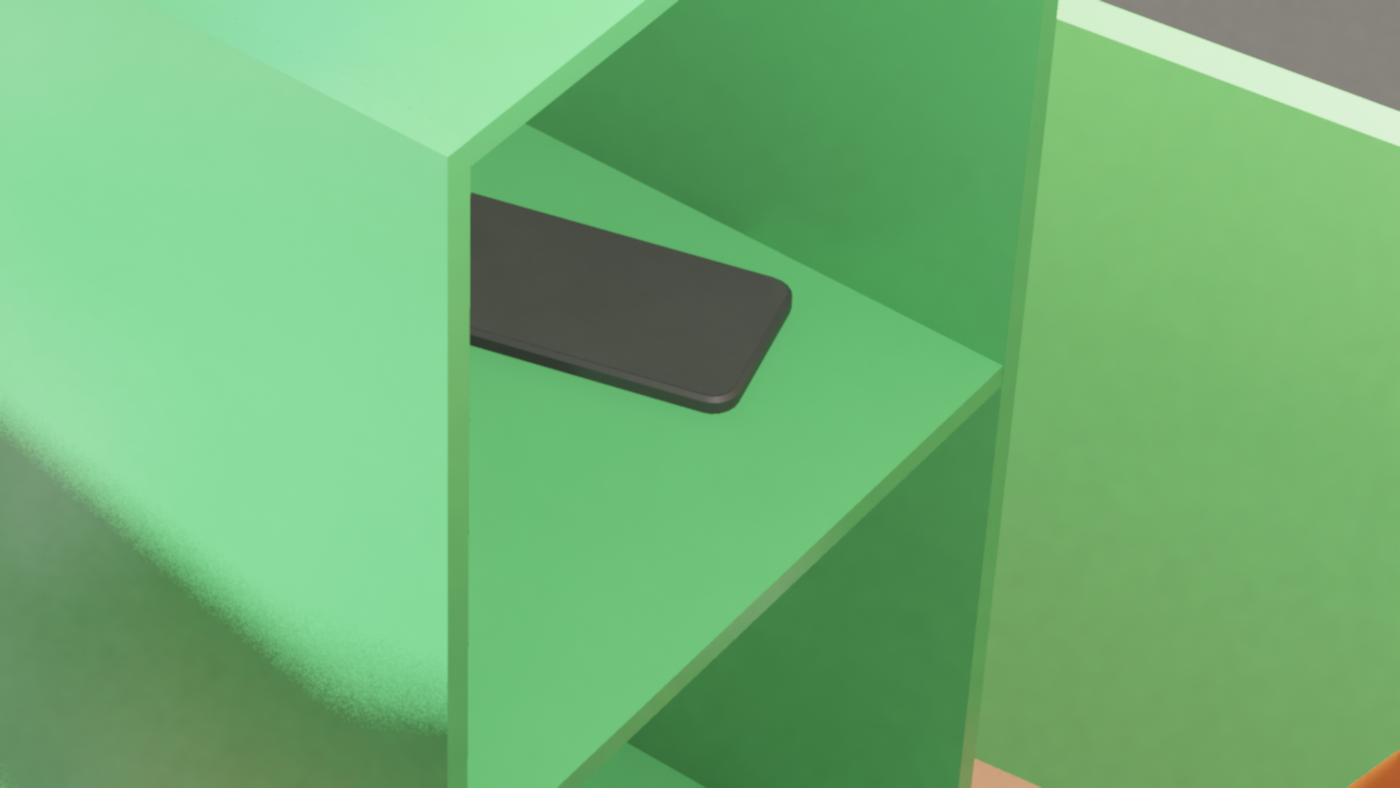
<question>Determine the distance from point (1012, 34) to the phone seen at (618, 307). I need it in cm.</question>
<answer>18 centimeters</answer>
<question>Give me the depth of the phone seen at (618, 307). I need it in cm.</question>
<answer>161 centimeters</answer>
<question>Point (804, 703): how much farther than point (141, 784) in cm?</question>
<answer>28 centimeters</answer>
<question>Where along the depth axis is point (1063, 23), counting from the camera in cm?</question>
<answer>193 centimeters</answer>
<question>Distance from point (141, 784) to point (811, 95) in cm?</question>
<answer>33 centimeters</answer>
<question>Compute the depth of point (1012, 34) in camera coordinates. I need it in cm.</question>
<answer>151 centimeters</answer>
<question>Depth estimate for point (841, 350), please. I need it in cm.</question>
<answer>161 centimeters</answer>
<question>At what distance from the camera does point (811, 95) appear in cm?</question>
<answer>159 centimeters</answer>
